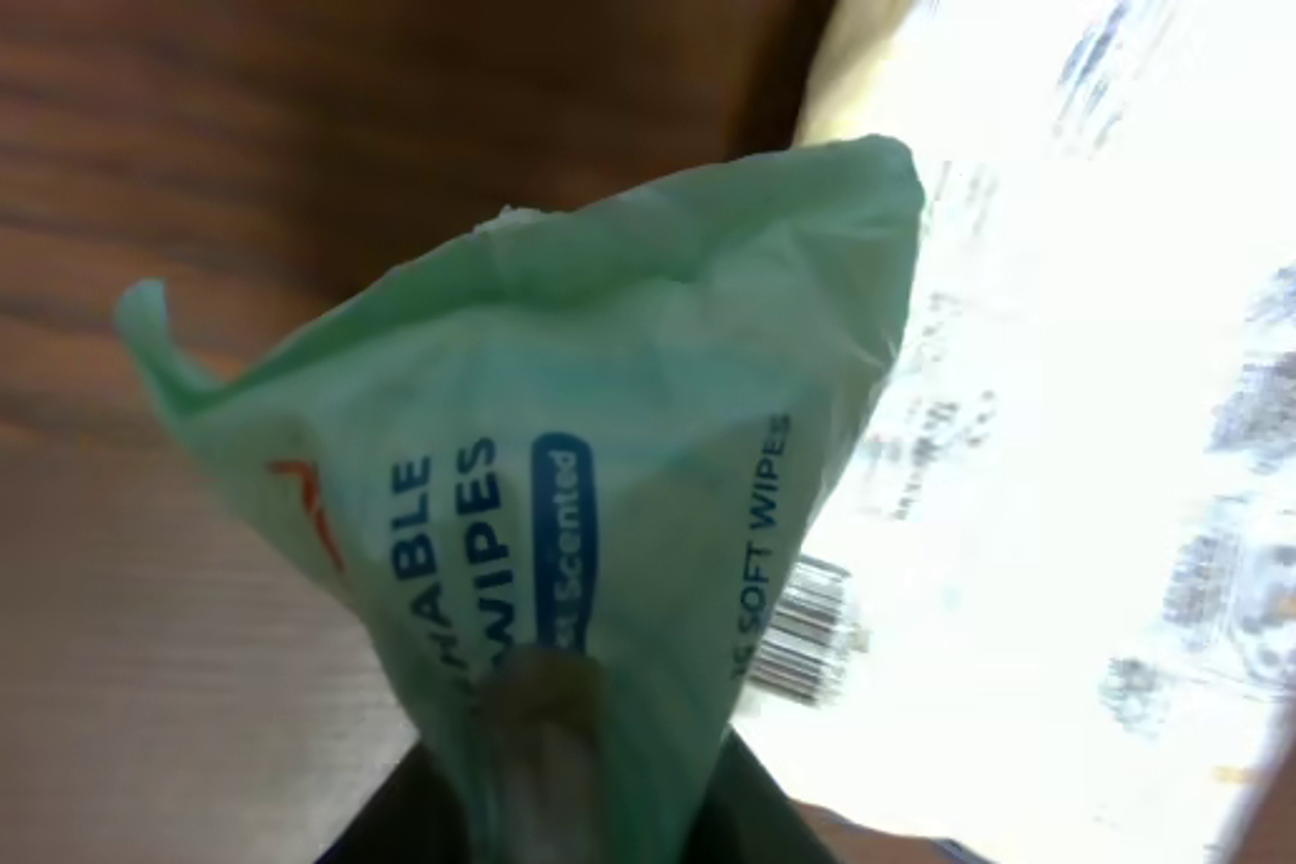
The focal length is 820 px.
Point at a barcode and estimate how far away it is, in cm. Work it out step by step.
Position in the image: (825, 616)
Endpoints: (786, 696), (837, 565)
Size in pixels = sqrt((837 - 786)^2 + (696 - 565)^2) = 141 px
Physical size: about 2.3 cm
Distance from the camera = focal length * physical size / size in pixels = 820 * 2.3 / 141 = 13.4 cm
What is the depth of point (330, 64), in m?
0.143
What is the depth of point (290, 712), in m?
0.160
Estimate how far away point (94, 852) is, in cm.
15.7
